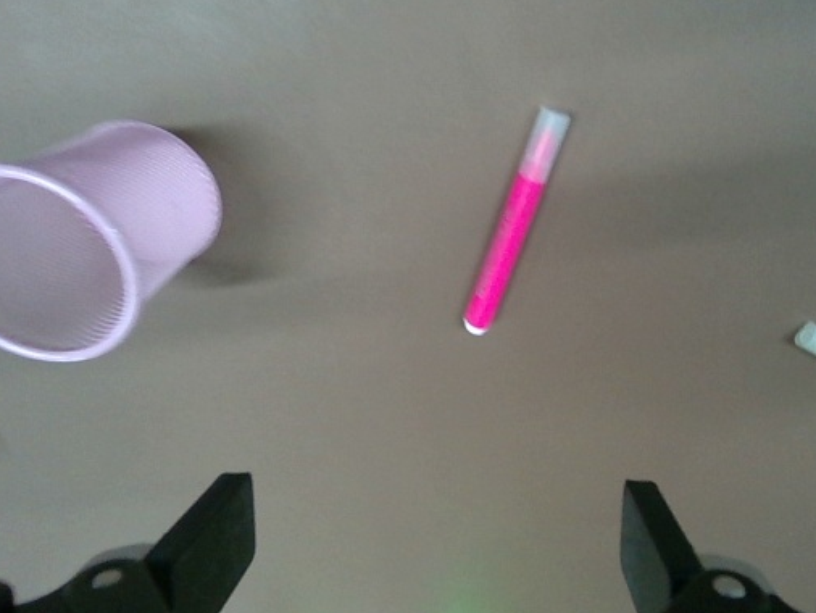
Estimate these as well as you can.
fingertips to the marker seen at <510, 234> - 19.8 cm
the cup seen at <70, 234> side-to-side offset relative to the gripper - 20.9 cm left
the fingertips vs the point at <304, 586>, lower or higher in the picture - higher
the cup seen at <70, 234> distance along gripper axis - 17.6 cm
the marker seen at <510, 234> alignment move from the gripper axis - 2.8 cm right, then 7.2 cm up
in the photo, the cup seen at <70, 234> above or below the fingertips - above
